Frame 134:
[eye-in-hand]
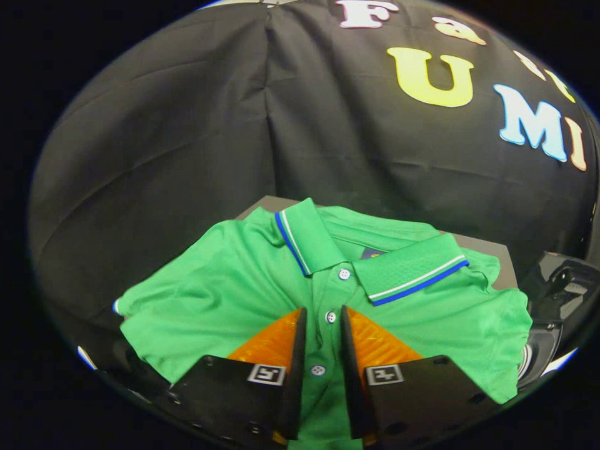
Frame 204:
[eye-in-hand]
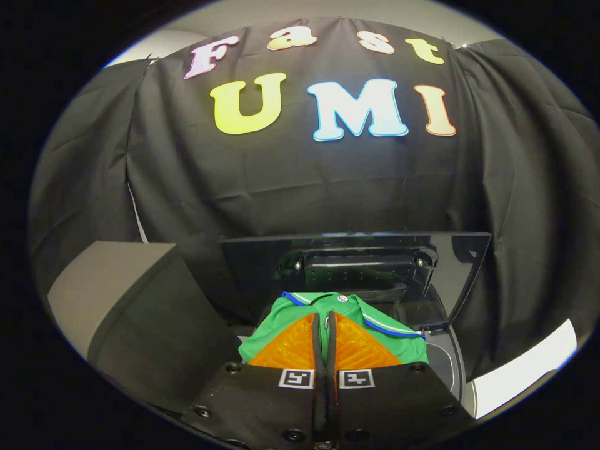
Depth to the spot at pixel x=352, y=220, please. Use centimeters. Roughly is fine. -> 81
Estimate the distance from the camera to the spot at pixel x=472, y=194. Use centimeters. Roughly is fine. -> 66
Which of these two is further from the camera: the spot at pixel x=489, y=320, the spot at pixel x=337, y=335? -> spot at pixel x=489, y=320
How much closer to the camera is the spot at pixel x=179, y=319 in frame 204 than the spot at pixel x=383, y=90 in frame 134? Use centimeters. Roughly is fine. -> 27
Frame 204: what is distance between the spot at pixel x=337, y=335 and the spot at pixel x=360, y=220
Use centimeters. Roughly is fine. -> 75
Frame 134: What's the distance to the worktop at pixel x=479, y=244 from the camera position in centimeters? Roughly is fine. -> 18
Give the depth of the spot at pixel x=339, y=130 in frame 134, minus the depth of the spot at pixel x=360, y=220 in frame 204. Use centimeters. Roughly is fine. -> -15
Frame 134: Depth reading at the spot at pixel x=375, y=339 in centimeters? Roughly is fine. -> 9
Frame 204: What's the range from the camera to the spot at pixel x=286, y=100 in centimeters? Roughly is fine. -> 68
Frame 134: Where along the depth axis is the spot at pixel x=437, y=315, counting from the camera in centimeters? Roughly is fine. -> 12
